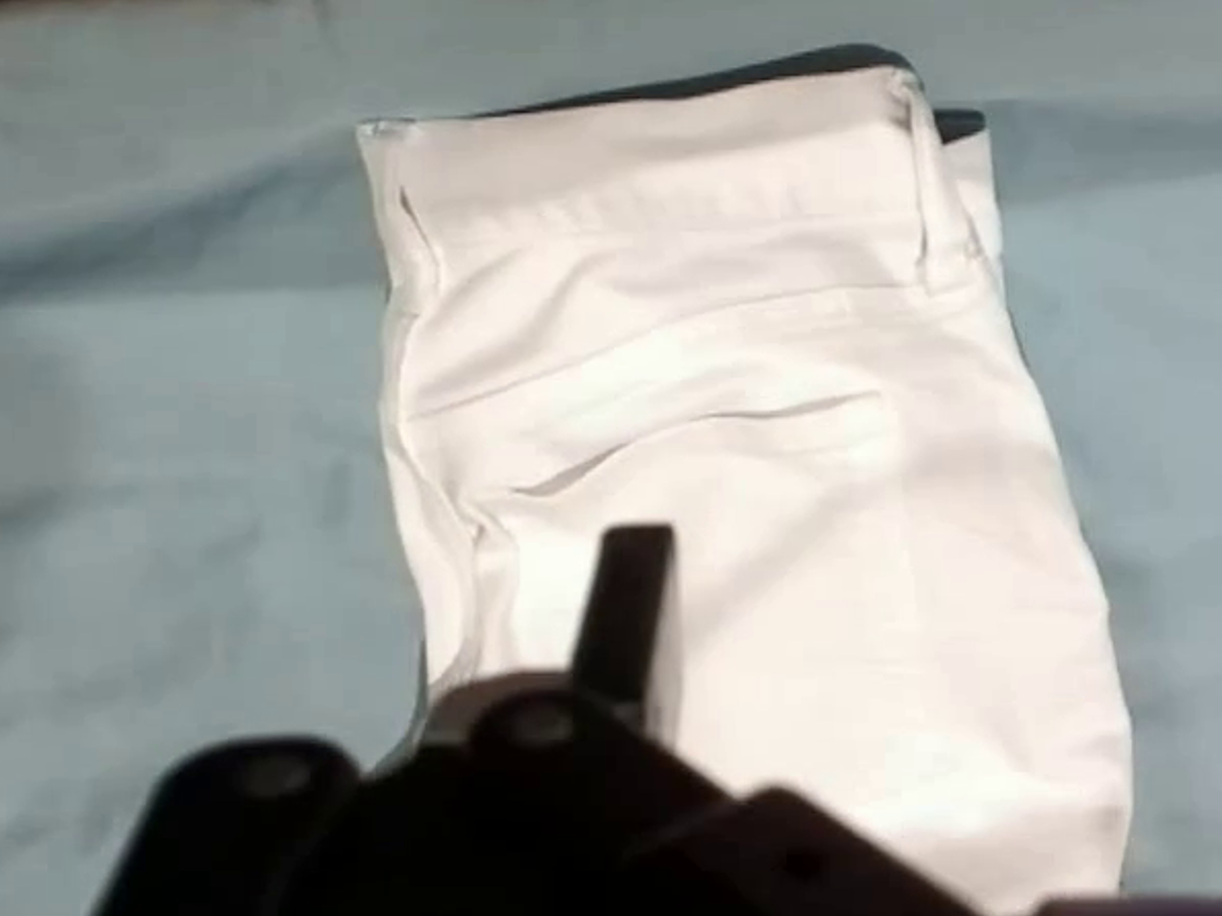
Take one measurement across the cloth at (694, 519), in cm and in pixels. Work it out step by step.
Actual size ≈ 21.0 cm
Endpoints: (405, 553), (1060, 478)
Size in the image = √((1060 − 405)² + (553 − 478)²) = 659 px
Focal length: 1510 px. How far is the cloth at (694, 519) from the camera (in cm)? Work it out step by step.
Distance from the camera = focal length × actual size ÷ size in the image = 1510 × 21.0 ÷ 659 = 48.1 cm
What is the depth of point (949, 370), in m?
0.447
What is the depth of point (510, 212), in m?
0.440
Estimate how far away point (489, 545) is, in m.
0.473
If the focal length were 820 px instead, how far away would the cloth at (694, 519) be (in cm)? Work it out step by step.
Distance from the camera = focal length × actual size ÷ size in the image = 820 × 21.0 ÷ 659 = 26.1 cm
